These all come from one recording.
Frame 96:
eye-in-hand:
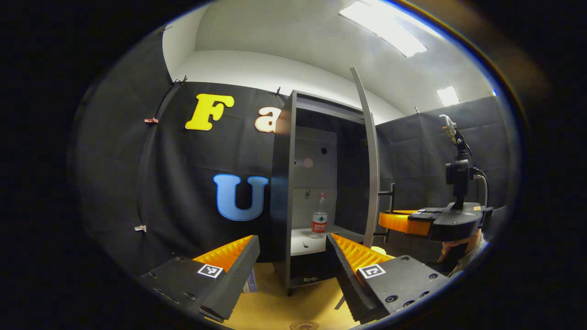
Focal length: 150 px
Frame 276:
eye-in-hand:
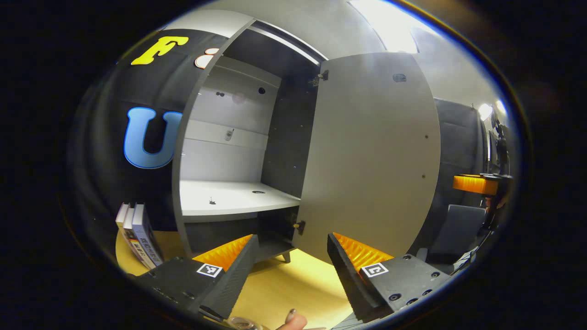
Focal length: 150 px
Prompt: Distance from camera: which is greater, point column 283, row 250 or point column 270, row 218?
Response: Point column 270, row 218.

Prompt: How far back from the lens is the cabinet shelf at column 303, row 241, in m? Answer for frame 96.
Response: 0.505 metres.

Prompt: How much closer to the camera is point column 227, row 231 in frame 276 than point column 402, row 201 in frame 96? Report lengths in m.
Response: 0.542 metres.

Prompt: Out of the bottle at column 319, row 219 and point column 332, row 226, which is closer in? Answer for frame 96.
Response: The bottle at column 319, row 219.

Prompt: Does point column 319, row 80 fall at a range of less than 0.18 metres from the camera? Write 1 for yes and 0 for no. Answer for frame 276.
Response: 0

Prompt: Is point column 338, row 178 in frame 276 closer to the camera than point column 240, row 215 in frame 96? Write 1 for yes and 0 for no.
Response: 1

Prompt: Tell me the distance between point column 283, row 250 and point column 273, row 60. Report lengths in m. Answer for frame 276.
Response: 0.815 metres.

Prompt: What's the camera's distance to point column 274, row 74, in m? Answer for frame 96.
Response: 1.126 metres.

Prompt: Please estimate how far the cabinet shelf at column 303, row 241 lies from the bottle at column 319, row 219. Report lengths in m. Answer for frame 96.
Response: 0.122 metres.

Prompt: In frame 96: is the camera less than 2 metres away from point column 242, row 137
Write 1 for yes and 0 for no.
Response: 1

